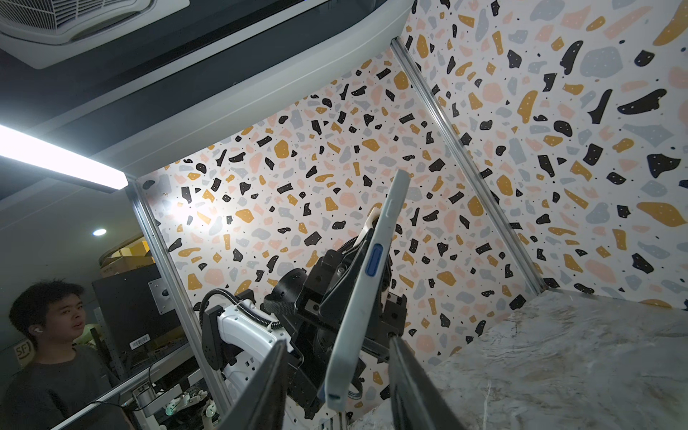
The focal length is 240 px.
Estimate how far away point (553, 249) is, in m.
0.697
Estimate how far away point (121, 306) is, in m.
0.745
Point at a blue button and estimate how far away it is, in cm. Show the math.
Pixel: (376, 256)
Opposite edges: (369, 275), (379, 244)
Size in pixels = sqrt((379 - 369)^2 + (275 - 244)^2) = 33 px
Physical size ≈ 1.8 cm
Depth = focal length * physical size / size in pixels = 240 * 1.8 / 33 = 13.1 cm
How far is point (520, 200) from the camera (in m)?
0.724
